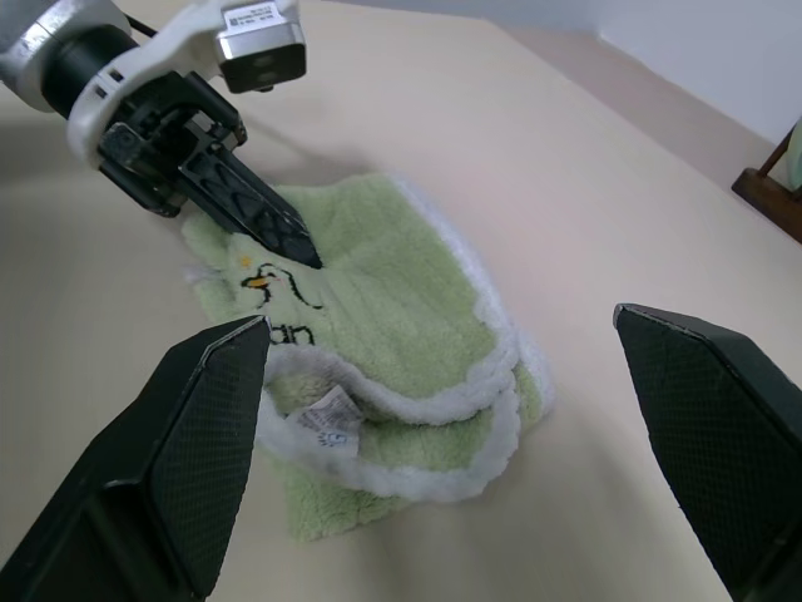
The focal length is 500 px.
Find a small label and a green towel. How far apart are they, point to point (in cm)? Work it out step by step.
Small label: at (330, 423), depth ~ 17.4 cm
Green towel: at (402, 325), depth ~ 21.3 cm
Difference across the image ~ 4.2 cm
Depth difference = 21.3 - 17.4 = 3.9 cm
Distance = sqrt(difference across the image**2 + depth difference**2) = sqrt(4.2**2 + 3.9**2) = 5.7 cm
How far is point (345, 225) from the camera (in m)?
0.256
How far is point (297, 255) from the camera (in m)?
0.224
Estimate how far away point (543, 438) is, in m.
0.192
